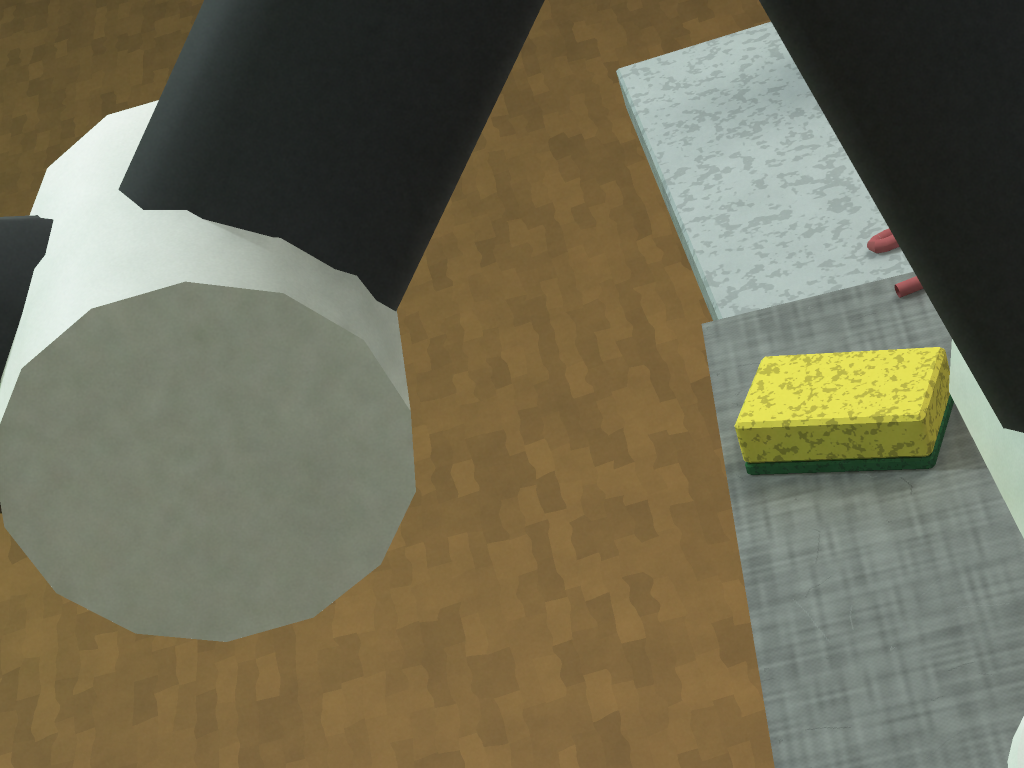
Query: the depth at the sponge at (846, 412), in centimetres? Round it. Use a full sentence.
Result: In this image, the depth of the sponge at (846, 412) is roughly 109 centimeters.
Query: Compute the depth of pixel (280, 751) in camera coordinates. Answer in centimetres. Round it. Use a full sentence.
Result: The picture puts pixel (280, 751) at a depth of 226 centimeters.
Query: How far away does pixel (227, 436) sit from the point where this was shot, in centimetres? Round it. Use a full sentence.
Result: The camera depth at pixel (227, 436) is 61 centimeters.
Query: What depth would a depth sensor at the camera report for pixel (944, 407), in centimetres? Round it. Use a full sentence.
Result: Looking through the camera, pixel (944, 407) is about 111 centimeters away.
Query: Pixel (933, 536) and pixel (693, 356): which of them is farther from the lens? Use a full sentence.
Result: Measured from the camera, the farther of pixel (933, 536) and pixel (693, 356) is pixel (693, 356).
